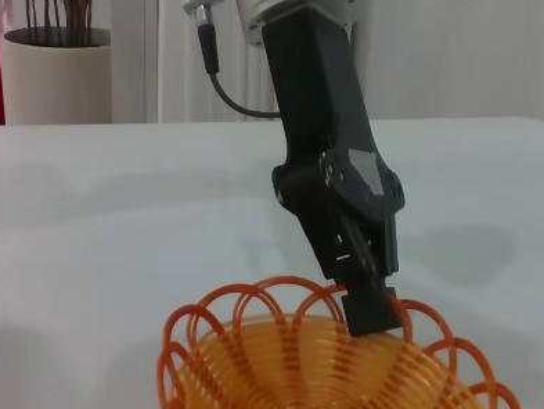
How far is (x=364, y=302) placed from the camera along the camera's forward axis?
1.129 feet

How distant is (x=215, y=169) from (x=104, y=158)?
0.092 meters

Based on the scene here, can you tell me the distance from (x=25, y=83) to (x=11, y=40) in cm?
23.4

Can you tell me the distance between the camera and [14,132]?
0.728m

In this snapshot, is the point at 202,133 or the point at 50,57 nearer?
the point at 202,133

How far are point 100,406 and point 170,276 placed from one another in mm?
130

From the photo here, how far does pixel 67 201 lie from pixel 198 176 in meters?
0.108

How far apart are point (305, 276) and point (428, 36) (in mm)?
977

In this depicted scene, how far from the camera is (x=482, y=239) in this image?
549 millimetres

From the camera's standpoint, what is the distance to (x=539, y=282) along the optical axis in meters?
0.494

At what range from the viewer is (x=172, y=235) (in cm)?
53.3

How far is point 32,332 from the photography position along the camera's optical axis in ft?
1.353

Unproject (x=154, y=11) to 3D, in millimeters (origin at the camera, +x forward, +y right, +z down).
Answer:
(1829, -255, -417)

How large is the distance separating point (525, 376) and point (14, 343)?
9.56 inches

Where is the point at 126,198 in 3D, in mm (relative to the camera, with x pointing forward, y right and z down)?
(591, -103, -4)

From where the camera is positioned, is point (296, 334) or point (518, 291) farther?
point (518, 291)

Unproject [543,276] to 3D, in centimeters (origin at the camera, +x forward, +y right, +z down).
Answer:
(50.0, 16.0, 4.3)

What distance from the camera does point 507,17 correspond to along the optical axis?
1088 millimetres

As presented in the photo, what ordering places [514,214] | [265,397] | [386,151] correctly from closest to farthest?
1. [265,397]
2. [514,214]
3. [386,151]

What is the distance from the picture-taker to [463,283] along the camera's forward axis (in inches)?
19.16

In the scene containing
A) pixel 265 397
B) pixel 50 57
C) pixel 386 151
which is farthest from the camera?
pixel 50 57

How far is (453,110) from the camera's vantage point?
1277 millimetres

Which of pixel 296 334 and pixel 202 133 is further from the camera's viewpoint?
pixel 202 133
